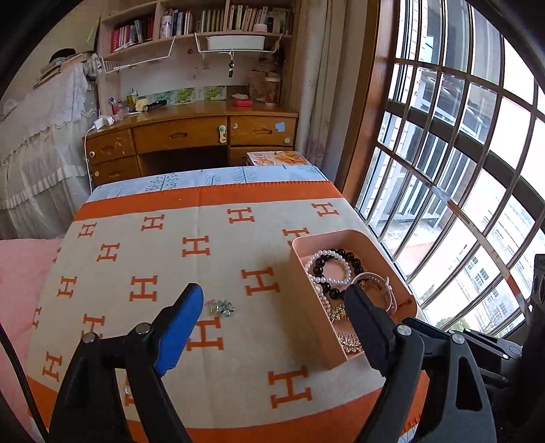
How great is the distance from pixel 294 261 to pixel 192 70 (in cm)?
146.5

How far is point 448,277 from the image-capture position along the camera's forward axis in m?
0.459

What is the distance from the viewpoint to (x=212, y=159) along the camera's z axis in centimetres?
103.8

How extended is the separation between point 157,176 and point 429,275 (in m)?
0.899

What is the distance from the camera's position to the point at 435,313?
1.681 feet

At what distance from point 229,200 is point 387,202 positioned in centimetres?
70.2

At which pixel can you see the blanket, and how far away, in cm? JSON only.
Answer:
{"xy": [136, 239], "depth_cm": 32.4}

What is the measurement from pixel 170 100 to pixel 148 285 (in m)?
1.422

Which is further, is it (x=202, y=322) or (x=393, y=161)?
(x=393, y=161)

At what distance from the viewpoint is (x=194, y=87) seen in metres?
1.118

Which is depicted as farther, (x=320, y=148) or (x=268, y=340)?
(x=320, y=148)

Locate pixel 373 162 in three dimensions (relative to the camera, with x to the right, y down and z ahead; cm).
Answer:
(44.9, -30.6, 81.1)

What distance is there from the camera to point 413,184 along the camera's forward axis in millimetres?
623

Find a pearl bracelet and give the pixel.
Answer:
(329, 269)

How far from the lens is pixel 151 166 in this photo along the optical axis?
989mm

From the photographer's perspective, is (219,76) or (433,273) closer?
(433,273)

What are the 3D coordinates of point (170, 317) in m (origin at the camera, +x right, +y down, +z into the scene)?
(-0.045, 0.039, 0.081)

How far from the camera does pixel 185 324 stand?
0.088 metres

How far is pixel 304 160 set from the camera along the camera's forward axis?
86.3cm
